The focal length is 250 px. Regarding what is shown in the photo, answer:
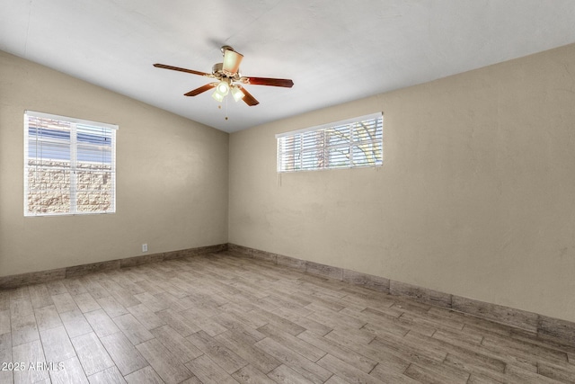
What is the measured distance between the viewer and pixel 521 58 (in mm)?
2504

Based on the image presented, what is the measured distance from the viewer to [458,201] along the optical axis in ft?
9.37

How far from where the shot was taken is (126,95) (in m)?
4.38

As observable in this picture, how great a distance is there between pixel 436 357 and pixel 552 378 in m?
0.74

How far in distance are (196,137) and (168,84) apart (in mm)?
1577

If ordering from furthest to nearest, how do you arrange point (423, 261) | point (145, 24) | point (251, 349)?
point (423, 261)
point (145, 24)
point (251, 349)

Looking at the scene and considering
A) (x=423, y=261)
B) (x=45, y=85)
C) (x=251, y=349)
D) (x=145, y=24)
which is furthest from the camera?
(x=45, y=85)

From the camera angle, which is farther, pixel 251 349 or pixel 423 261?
pixel 423 261

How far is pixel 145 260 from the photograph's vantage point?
4578mm

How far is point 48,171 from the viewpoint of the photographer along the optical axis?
3.72 metres

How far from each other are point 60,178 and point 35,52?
1.70 m

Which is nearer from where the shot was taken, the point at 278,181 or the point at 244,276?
the point at 244,276

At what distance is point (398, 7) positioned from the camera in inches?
78.6

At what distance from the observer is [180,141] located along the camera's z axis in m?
5.06

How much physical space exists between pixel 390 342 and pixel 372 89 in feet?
9.57

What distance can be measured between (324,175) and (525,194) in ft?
7.79

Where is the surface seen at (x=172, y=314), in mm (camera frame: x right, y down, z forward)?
(-1226, 1297, 2695)

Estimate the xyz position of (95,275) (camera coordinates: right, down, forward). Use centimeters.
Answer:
(-296, 129, 392)

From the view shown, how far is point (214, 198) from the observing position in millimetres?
5586

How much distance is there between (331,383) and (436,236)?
209cm

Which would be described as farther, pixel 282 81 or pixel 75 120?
pixel 75 120

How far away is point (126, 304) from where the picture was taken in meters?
2.91

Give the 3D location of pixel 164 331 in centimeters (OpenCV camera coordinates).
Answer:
(-113, 129, 235)
